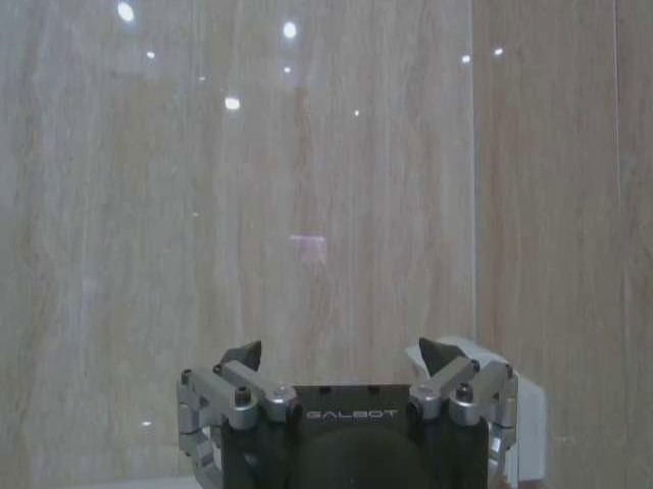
How much is the distance from the beige wall at <256, 183> to the surface at <224, 251>? Roughly is fine.
0.10 metres
Work out how far the surface at <421, 189> is from the surface at <314, 372>. Roughly is fine.
0.30 metres
How far back is the surface at <470, 122> relative to the surface at <214, 279>, as seen by the camera? Roughly is fine.
0.09 metres
Roughly how far is the surface at <214, 279> from the surface at <193, 152> in the actual scene? Roughly is fine.
0.16 metres
Report the depth value at the beige wall at <256, 183>. Roughly is fine.
0.55 metres
